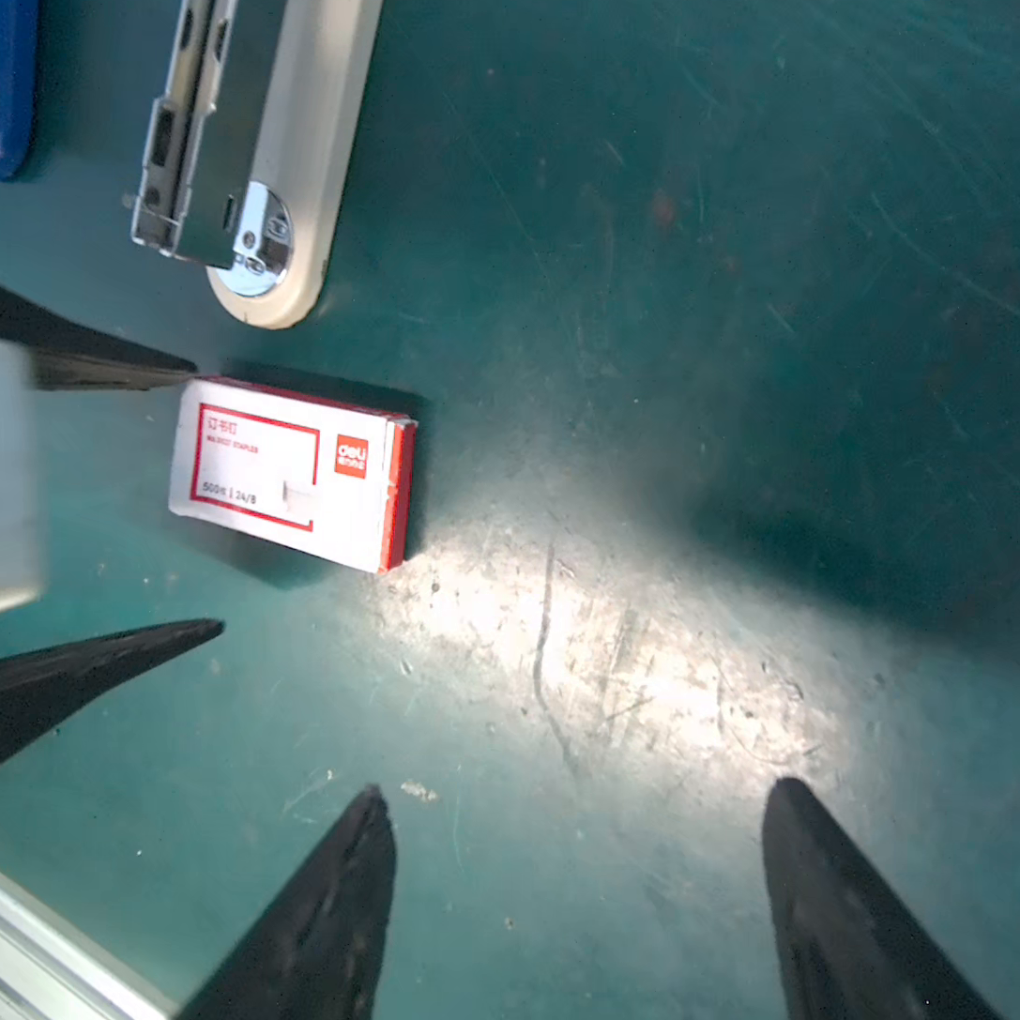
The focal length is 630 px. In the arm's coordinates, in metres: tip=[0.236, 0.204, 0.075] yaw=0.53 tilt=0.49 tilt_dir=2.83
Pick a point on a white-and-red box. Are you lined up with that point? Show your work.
White-and-red box: at (290, 466)
Spot straight below the gripper: (648, 651)
Offset right in the picture: about -0.094 m
Offset up in the picture: about 0.041 m
Picture right, in the arm's axes = (cos(yaw), sin(yaw)) = (cos(0.53), sin(0.53)) = (0.863, 0.506)
Picture up, in the arm's axes = (-sin(yaw), cos(yaw)) = (-0.506, 0.863)
Move = offset right * picture right + offset up * picture up = -0.094 * (0.863, 0.506) + 0.041 * (-0.506, 0.863) = (-0.102, -0.012) m
Goal = tip + move = (0.236, 0.204) + (-0.102, -0.012) = (0.134, 0.192) m
Length of the move = sqrt((-0.102)^2 + (-0.012)^2) = 0.103 m
Lined up (within 0.02 m)? 0.103 >= 0.02, so no
